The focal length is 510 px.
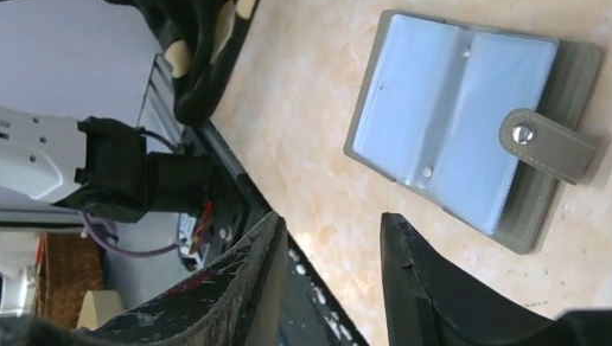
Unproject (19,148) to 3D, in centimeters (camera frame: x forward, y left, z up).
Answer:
(42.4, 22.6, 2.0)

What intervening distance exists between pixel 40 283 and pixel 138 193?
0.519 metres

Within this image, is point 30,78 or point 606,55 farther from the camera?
point 30,78

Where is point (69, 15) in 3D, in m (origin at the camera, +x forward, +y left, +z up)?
(0.715, 0.321, 0.215)

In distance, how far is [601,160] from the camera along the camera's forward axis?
21.7cm

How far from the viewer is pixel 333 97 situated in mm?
394

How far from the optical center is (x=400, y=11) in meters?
0.332

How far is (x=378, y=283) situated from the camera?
33.5 centimetres

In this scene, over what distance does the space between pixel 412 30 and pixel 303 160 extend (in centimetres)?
15.5

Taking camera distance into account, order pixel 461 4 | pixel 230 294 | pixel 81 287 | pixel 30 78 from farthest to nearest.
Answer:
pixel 81 287, pixel 30 78, pixel 461 4, pixel 230 294

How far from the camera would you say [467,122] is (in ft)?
0.876

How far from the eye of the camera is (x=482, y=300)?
8.2cm

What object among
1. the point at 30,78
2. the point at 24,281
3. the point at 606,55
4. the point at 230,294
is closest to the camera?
the point at 230,294

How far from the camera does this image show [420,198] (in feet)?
1.018

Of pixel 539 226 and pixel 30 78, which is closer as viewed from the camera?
pixel 539 226

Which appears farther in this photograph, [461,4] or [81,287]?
[81,287]

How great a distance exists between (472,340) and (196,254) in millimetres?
552

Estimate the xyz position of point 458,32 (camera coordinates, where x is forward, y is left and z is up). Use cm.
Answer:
(27.9, -8.6, 7.9)

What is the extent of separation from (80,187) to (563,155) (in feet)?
1.286

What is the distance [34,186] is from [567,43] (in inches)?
16.36

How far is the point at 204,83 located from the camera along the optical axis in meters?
0.566

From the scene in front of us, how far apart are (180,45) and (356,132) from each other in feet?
0.955

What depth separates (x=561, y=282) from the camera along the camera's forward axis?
230 mm
